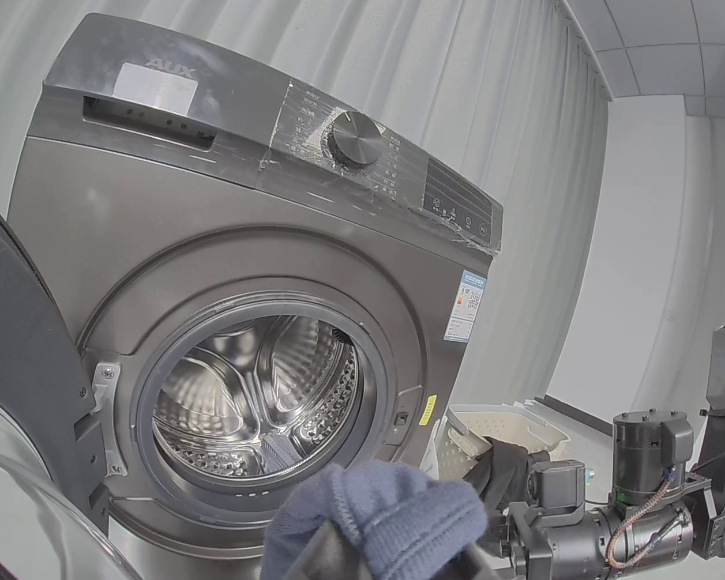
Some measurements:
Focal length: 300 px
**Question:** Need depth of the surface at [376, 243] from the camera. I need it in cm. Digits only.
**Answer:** 34.7

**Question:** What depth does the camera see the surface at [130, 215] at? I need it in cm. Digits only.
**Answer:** 21.8

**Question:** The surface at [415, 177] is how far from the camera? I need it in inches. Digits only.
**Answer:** 14.0

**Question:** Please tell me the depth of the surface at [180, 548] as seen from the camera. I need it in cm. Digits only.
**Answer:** 27.5

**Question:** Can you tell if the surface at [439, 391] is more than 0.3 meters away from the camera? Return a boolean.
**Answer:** true

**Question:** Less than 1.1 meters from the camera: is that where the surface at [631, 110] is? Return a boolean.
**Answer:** false

